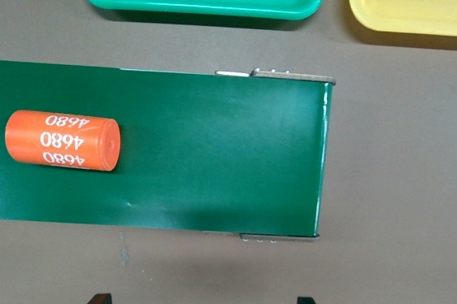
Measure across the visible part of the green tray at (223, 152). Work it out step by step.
Real size ≈ 14.5 cm
Edges: (139, 226), (149, 72)
Apparent size = √((149 − 139)² + (226 − 72)²) = 154 px
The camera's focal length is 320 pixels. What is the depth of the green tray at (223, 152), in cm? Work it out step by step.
Depth = focal length × real size / apparent size = 320 × 14.5 / 154 = 30.1 cm
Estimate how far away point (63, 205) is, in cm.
30.2
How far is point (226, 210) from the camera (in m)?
0.306
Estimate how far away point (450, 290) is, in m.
0.400
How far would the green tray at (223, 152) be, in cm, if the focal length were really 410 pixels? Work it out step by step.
Depth = focal length × real size / apparent size = 410 × 14.5 / 154 = 38.6 cm
